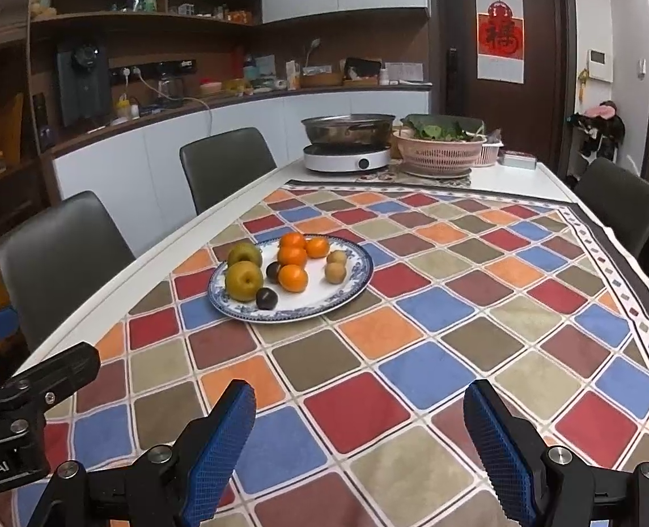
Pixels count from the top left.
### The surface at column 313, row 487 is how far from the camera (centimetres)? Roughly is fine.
I'd estimate 21 cm.

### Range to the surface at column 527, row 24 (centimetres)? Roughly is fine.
It's roughly 165 cm from the lens.

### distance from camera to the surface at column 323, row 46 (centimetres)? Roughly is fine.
It's about 202 cm away.

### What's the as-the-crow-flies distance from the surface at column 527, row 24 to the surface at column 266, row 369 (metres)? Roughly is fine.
Around 2.59 m, point to point.

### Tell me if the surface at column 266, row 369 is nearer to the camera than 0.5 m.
yep

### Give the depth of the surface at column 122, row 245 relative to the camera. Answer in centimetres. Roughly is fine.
Somewhere near 86 cm.

